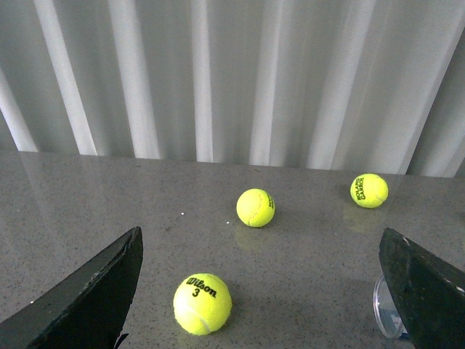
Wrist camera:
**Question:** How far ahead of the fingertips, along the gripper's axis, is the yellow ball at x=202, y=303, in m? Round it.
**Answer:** roughly 0.13 m

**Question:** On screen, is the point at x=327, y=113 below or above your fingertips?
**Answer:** above

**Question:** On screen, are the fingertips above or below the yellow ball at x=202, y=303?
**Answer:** above

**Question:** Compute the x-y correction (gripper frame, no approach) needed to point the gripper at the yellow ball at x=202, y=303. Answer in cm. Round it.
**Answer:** left 4 cm; down 21 cm

